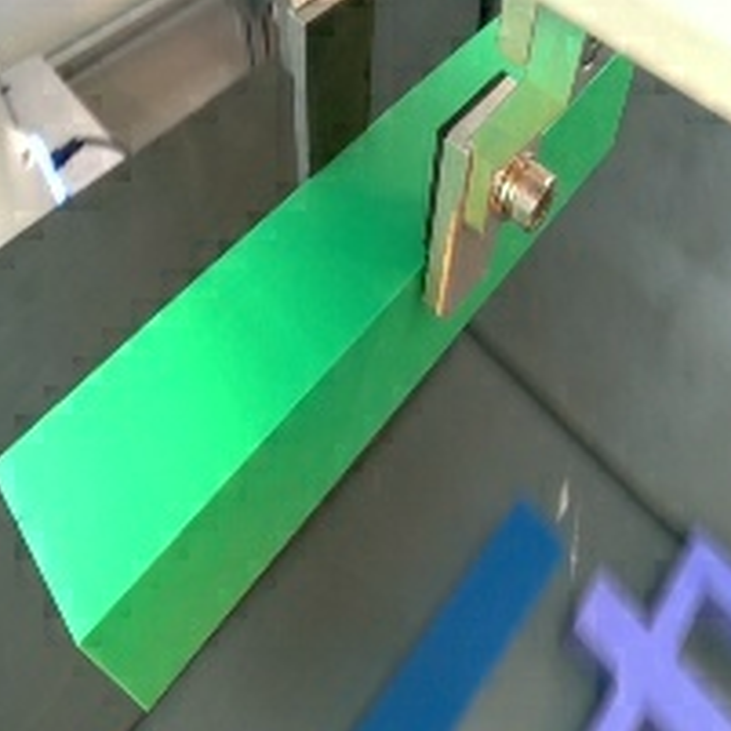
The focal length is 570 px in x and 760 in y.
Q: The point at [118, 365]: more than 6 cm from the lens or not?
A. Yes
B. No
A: A
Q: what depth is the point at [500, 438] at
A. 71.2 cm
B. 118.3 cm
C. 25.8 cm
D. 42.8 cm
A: D
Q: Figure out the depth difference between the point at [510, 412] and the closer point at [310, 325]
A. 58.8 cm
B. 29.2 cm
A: B
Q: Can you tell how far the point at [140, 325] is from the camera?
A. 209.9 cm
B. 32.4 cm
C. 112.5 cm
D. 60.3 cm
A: B
